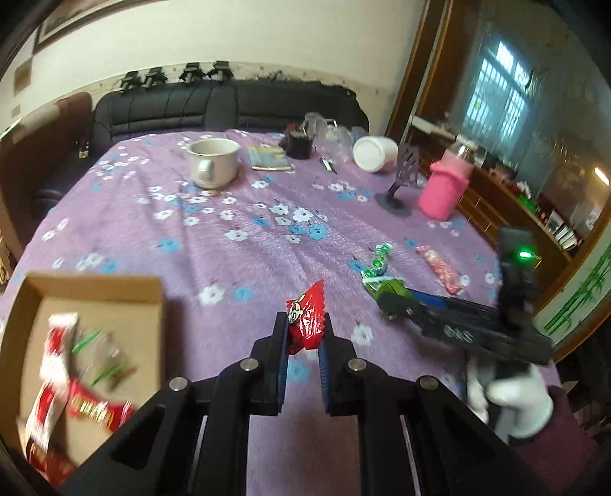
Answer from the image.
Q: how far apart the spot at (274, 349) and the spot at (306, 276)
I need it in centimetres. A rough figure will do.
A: 18
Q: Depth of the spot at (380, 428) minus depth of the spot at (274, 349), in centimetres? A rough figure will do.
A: -4
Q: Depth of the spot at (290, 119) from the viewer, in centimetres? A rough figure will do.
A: 126
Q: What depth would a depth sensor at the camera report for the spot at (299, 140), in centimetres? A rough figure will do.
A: 47
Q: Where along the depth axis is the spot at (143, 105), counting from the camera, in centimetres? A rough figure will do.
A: 91
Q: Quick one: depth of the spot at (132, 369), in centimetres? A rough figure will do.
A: 14
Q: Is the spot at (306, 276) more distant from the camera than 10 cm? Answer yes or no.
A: Yes.
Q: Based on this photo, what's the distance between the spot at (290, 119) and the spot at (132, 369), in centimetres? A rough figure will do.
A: 146
